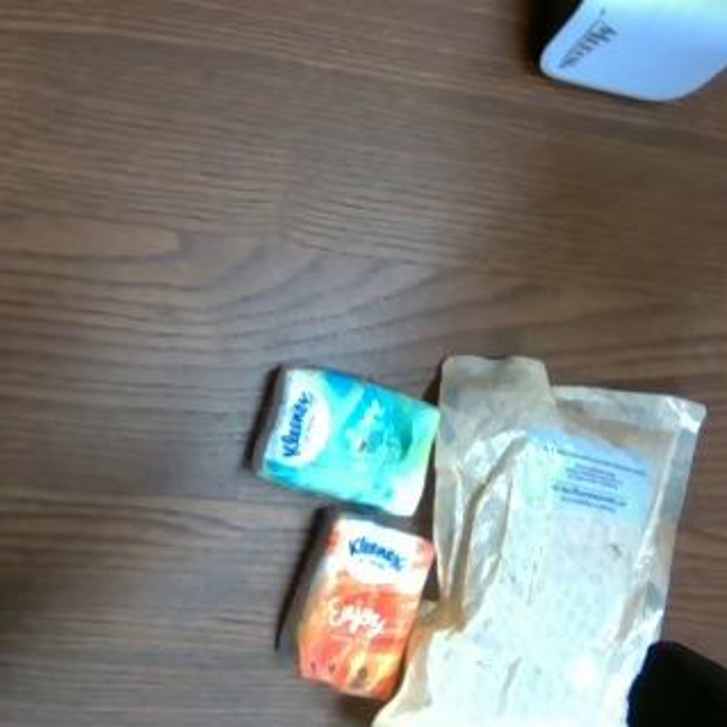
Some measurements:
- Would you say the teal pack at (352,431) is narrower than 6 inches?
- yes
- Hey, can you tell me if the orange pack at (352,614) is narrower than 4.1 inches?
- yes
- To reach the teal pack at (352,431), which vertical direction in the picture must the orange pack at (352,614) travel?
- up
